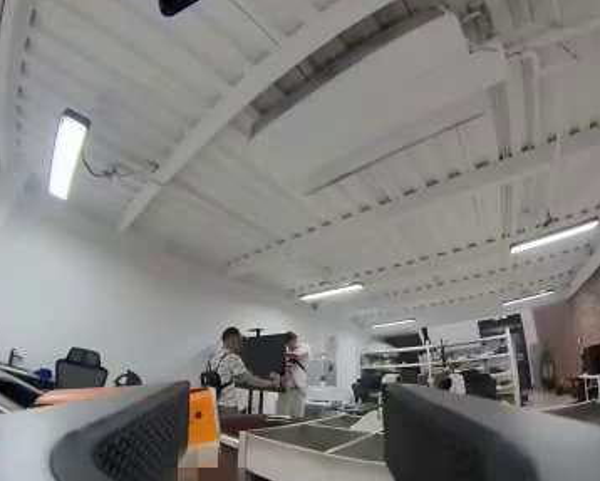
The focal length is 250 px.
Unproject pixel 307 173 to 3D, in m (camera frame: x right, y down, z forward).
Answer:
(0.059, -0.508, 1.892)

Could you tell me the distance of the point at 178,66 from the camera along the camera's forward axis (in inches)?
55.00

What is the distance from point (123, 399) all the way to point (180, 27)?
1858 mm

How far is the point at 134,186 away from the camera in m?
2.398

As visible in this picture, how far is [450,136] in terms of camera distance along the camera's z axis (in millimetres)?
1865

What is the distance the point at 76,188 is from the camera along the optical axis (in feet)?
7.617

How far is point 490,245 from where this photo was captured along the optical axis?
10.903 ft

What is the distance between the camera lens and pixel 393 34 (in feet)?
3.603

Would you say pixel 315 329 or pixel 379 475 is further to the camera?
pixel 315 329

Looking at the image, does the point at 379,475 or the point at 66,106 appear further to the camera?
the point at 66,106

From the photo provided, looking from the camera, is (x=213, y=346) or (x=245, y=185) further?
(x=213, y=346)

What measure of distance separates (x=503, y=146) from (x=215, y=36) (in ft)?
7.943

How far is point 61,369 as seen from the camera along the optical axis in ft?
5.281

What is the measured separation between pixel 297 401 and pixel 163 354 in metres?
1.934

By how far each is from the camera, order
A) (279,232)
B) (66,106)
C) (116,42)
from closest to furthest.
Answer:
(116,42) → (66,106) → (279,232)

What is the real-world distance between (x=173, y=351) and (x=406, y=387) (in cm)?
366.6

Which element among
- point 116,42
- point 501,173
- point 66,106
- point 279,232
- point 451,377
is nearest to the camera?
point 116,42

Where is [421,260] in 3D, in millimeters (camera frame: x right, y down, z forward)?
(1967, 311, 3900)

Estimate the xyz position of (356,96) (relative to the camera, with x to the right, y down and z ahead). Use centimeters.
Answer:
(31.9, -80.9, 131.7)

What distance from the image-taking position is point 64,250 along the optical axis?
7.605ft

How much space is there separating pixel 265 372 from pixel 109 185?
2.889 metres

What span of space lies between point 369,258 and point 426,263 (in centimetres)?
94.4

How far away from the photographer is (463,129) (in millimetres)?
1796
